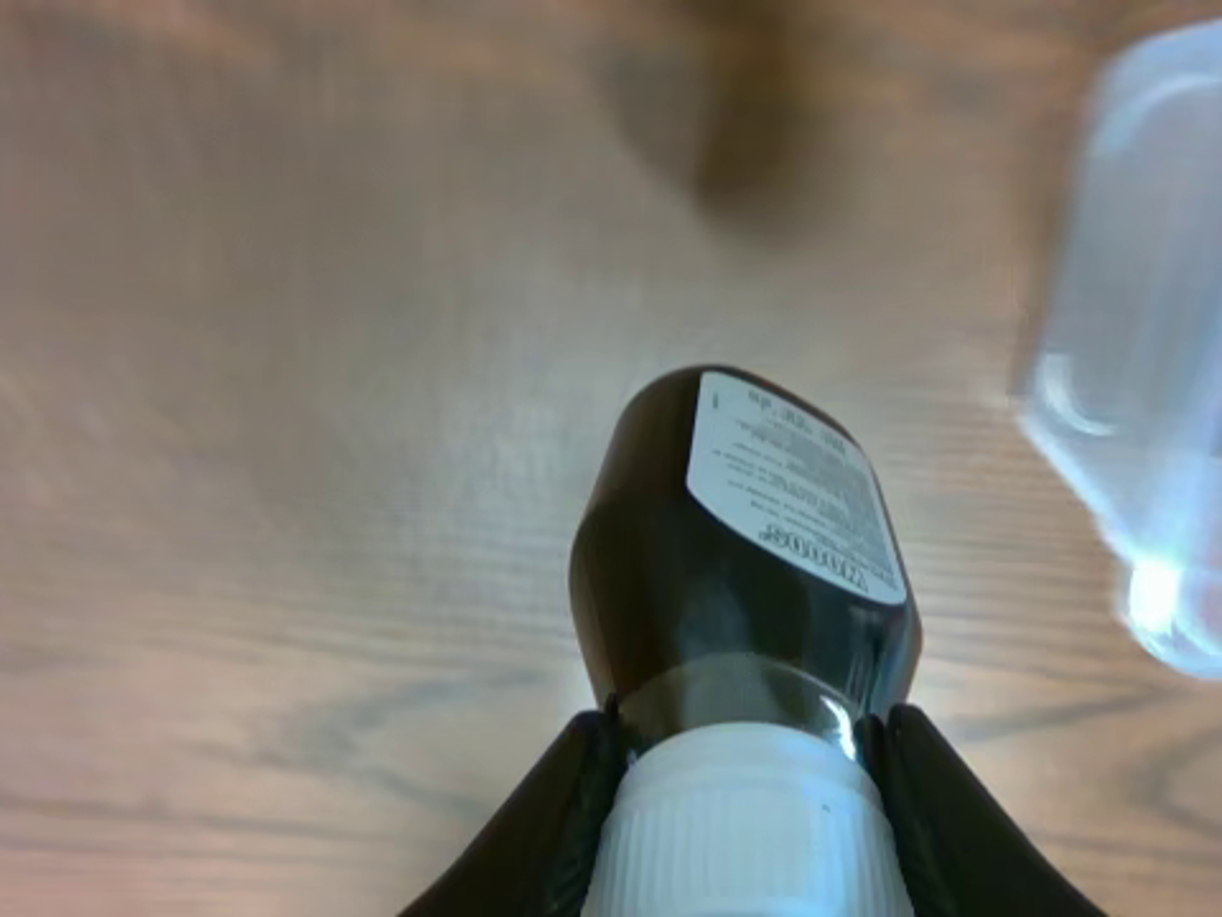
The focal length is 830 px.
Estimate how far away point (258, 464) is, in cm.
24.3
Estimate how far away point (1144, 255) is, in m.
0.231
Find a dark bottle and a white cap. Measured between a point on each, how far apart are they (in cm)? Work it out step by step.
Dark bottle: pixel (747, 615), depth: about 9.2 cm
White cap: pixel (747, 836), depth: about 6.9 cm
Gap in the image plane: about 1.4 cm
Depth gap = 9.2 - 6.9 = 2.3 cm
Straight-line distance = sqrt(gap in the image plane^2 + depth gap^2) = sqrt(1.4^2 + 2.3^2) = 2.7 cm
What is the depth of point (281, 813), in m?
0.294
